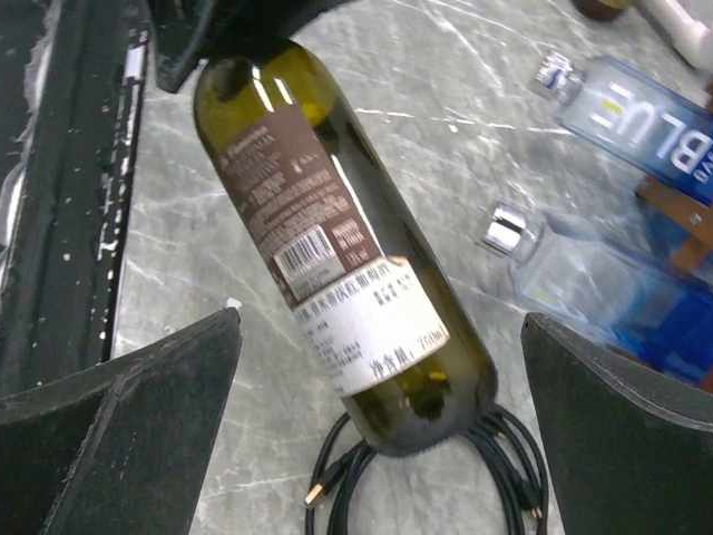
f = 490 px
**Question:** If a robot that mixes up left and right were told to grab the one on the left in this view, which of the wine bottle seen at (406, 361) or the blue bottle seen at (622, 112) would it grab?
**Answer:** the blue bottle

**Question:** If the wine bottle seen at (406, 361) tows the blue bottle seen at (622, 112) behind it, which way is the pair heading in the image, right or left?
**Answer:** left

